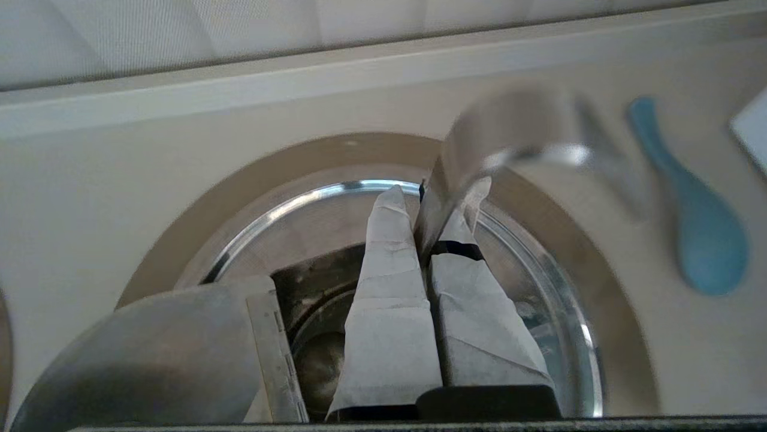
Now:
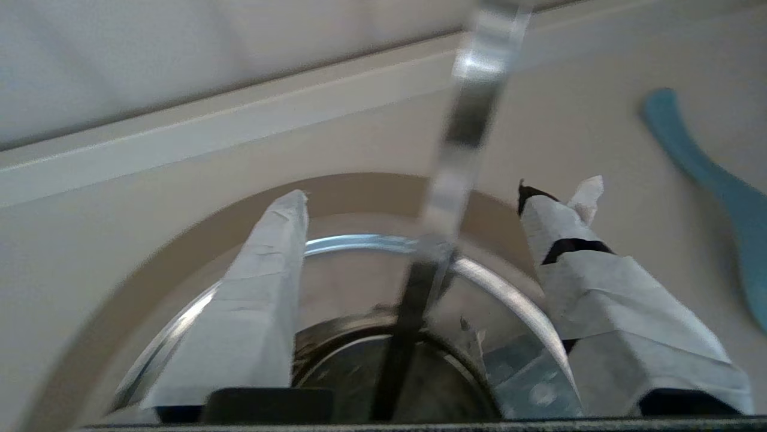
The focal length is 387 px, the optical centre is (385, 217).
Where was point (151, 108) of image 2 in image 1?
[236, 56]
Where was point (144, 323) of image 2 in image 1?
[224, 226]
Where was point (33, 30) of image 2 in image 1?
out of view
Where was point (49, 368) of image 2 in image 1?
[145, 250]
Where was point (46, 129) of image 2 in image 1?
[149, 61]
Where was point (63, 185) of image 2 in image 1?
[155, 110]
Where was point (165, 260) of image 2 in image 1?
[240, 181]
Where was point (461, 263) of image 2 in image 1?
hidden
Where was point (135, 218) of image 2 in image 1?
[214, 145]
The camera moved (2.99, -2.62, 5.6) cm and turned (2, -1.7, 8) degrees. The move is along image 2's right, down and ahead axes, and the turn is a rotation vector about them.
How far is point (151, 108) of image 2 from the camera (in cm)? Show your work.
Same point in image 1: (236, 56)
Lens distortion: small
Corrected for the turn = (236, 56) rotated by (-2, 1.7, -8) degrees = (231, 94)
Disparity in x = 231 − 151 = 80 px
Pixels from centre = 231 − 385 = -154 px
Depth = (focal length × move right − pixels from centre × move ahead) ÷ disparity = (387 × 2.99 − (-154) × 5.6) ÷ 80 = (1157.13 − (-862.4)) ÷ 80 = 2019.53 ÷ 80 = 25.2 cm
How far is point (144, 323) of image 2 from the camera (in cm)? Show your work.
Same point in image 1: (224, 226)
Lens distortion: small
Corrected for the turn = (224, 226) rotated by (-2, 1.7, -8) degrees = (241, 261)
Disparity in x = 241 − 144 = 97 px
Pixels from centre = 241 − 385 = -144 px
Depth = (focal length × move right − pixels from centre × move ahead) ÷ disparity = (387 × 2.99 − (-144) × 5.6) ÷ 97 = (1157.13 − (-806.4)) ÷ 97 = 1963.53 ÷ 97 = 20.2 cm
